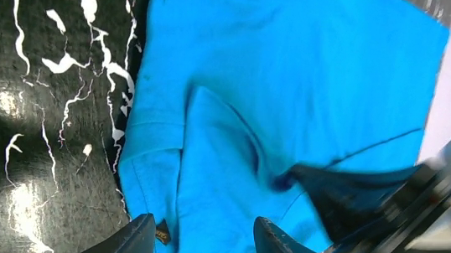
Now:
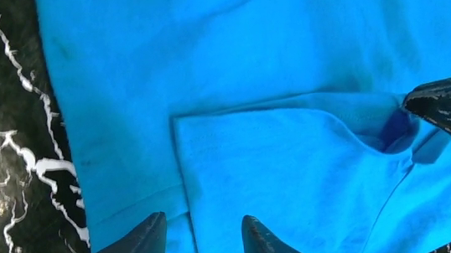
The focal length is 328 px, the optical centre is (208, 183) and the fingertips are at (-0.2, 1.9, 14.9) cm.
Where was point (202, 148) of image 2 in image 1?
[204, 113]
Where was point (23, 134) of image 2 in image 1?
[111, 38]
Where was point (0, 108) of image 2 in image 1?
[105, 13]
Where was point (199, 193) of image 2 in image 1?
[192, 143]
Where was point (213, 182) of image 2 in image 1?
[202, 139]
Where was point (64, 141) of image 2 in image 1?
[133, 59]
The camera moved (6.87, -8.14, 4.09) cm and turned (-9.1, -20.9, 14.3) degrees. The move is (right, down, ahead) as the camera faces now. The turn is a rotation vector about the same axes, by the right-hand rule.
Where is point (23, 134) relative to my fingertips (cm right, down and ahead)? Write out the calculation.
In image 1: (111, 38)
Lens distortion: small
Without the rotation = (111, 38) rotated by (9.1, 20.9, -14.3) degrees = (190, -3)
Shift in x = 190 - 23 = 167 px
Pixels from centre = 190 - 208 = -18 px
Depth = (focal length * move right - pixels from centre * move ahead) / shift = (328 * 6.87 - (-18) * 4.09) / 167 = (2253.36 - (-73.62)) / 167 = 2326.98 / 167 = 13.9 cm
Right of the camera = (x - centre x) * depth / focal length = (23 - 208) * 13.9 / 328 = -7.8 cm
Down from the camera = (y - centre y) * depth / focal length = (134 - 183) * 13.9 / 328 = -2.1 cm
From the fingertips = (right, down, depth) - fingertips = (-7.8, -2.1, 13.9) - (-0.2, 1.9, 14.9) = (-7.6, -4.0, -1.0) cm
Between the fingers? no
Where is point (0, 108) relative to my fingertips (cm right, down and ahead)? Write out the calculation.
In image 1: (105, 13)
Lens distortion: small
Without the rotation = (105, 13) rotated by (9.1, 20.9, -14.3) degrees = (178, -26)
Shift in x = 178 - 0 = 178 px
Pixels from centre = 178 - 208 = -30 px
Depth = (focal length * move right - pixels from centre * move ahead) / shift = (328 * 6.87 - (-30) * 4.09) / 178 = (2253.36 - (-122.7)) / 178 = 2376.06 / 178 = 13.3 cm
Right of the camera = (x - centre x) * depth / focal length = (0 - 208) * 13.3 / 328 = -8.4 cm
Down from the camera = (y - centre y) * depth / focal length = (108 - 183) * 13.3 / 328 = -3.0 cm
From the fingertips = (right, down, depth) - fingertips = (-8.4, -3.0, 13.3) - (-0.2, 1.9, 14.9) = (-8.2, -4.9, -1.6) cm
Between the fingers? no
